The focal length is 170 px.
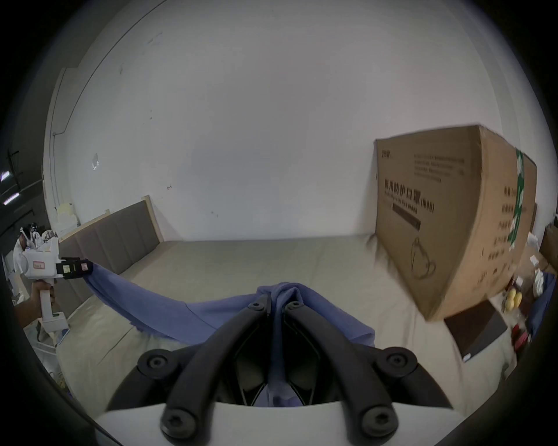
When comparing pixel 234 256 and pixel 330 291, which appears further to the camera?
pixel 234 256

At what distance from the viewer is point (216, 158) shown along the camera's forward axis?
843 millimetres

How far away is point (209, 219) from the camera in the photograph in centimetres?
99.5

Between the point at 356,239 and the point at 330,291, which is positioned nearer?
the point at 330,291

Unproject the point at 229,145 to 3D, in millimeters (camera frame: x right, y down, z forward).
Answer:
(-268, -422, 804)

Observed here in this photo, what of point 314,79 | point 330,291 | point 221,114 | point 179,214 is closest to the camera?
point 330,291

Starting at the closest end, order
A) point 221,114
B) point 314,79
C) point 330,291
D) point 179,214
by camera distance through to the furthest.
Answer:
1. point 330,291
2. point 314,79
3. point 221,114
4. point 179,214

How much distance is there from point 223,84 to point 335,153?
73.2 cm

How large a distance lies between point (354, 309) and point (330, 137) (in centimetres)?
73.7

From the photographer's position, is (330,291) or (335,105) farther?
(335,105)

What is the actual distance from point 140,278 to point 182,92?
112.3 centimetres

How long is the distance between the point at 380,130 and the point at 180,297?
116.9 centimetres

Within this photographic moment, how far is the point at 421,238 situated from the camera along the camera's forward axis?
363 millimetres

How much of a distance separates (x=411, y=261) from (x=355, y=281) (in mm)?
203

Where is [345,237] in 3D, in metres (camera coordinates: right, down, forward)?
(0.344, 0.071, 0.813)

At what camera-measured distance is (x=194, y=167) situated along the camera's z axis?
2.884ft

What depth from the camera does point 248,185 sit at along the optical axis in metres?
0.873

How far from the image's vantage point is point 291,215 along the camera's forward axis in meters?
0.898

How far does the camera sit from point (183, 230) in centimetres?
106.8

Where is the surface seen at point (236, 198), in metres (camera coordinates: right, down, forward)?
(-0.245, -0.142, 0.914)

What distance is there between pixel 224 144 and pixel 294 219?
0.569m

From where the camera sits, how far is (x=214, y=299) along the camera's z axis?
1.665 ft

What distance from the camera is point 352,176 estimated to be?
0.767 m
